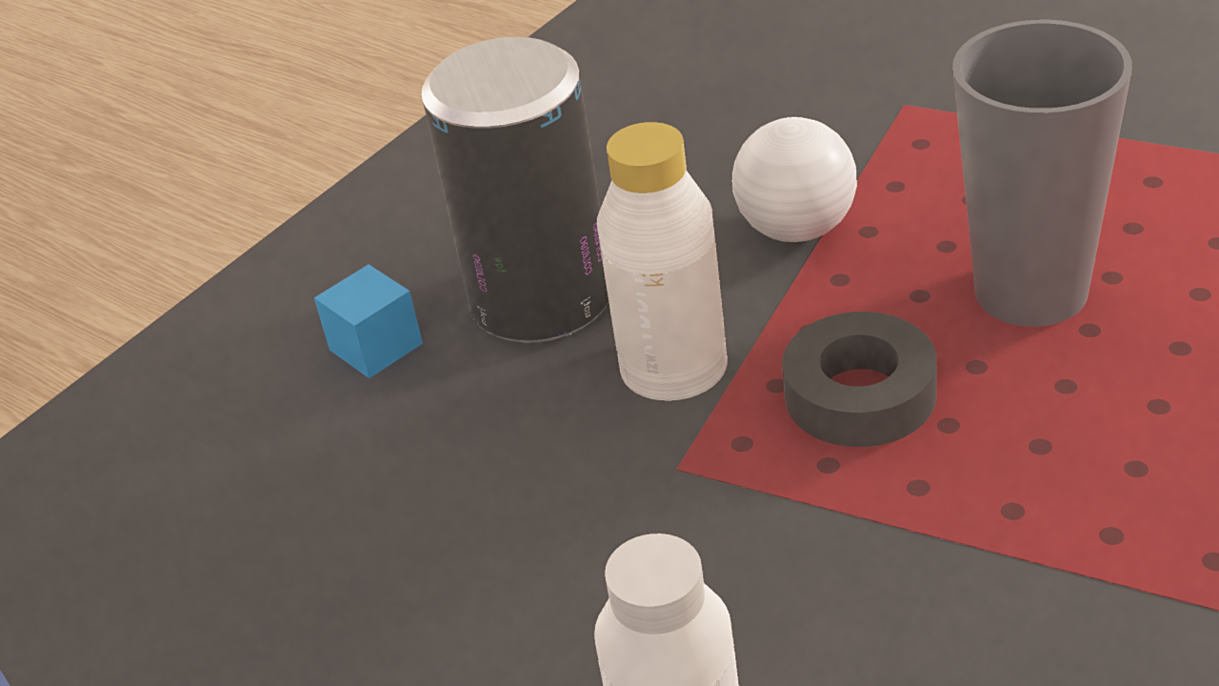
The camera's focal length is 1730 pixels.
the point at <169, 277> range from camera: 215.4cm
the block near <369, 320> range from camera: 75.0cm
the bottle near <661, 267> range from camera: 68.4cm
